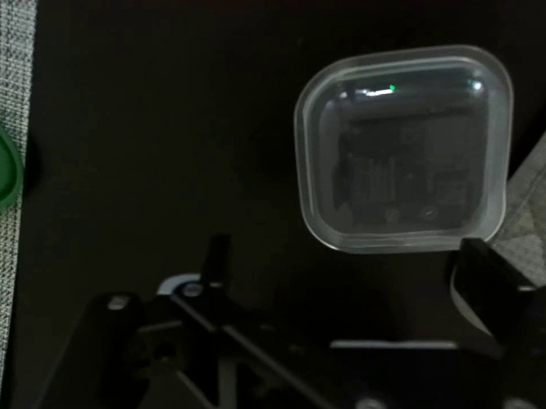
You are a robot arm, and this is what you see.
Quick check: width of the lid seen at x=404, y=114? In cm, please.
9.3 cm.
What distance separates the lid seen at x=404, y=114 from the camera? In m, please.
0.186 m.
